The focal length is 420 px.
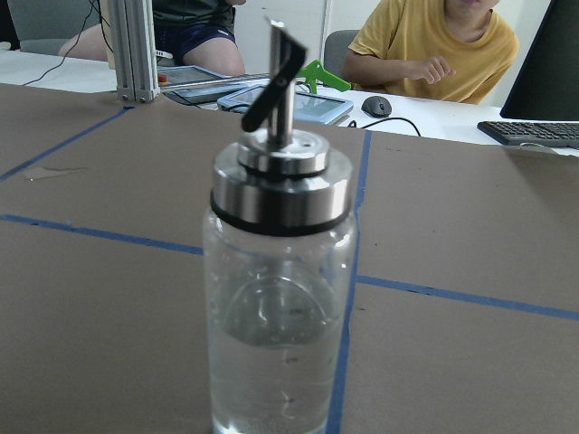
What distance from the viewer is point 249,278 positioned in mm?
154

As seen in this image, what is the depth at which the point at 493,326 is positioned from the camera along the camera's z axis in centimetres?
32.2

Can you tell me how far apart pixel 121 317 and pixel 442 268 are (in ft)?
0.90

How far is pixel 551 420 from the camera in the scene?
0.837ft

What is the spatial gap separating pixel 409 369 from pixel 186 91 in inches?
38.02

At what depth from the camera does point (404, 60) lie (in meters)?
1.36

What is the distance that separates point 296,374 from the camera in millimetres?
175

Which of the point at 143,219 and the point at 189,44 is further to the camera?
the point at 189,44

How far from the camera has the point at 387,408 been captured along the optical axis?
255 millimetres

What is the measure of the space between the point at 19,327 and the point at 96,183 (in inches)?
8.67

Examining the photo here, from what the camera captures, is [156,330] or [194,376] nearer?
[194,376]

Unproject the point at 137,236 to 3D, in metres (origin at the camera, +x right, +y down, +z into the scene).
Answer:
(-0.143, 0.019, 0.390)

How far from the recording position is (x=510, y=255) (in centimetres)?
41.0

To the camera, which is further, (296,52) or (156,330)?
(156,330)

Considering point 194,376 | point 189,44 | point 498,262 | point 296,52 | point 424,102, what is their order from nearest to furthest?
point 296,52
point 194,376
point 498,262
point 424,102
point 189,44

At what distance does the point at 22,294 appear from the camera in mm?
315

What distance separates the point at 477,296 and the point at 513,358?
66 millimetres

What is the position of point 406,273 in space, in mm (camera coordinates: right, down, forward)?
(103, 52, 373)

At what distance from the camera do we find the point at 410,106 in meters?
1.24

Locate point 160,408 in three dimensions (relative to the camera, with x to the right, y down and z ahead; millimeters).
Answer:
(-76, 112, 244)

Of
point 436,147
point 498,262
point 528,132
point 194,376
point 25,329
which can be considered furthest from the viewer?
point 528,132

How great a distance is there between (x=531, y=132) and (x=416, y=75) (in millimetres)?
425

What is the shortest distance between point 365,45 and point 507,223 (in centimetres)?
111.0
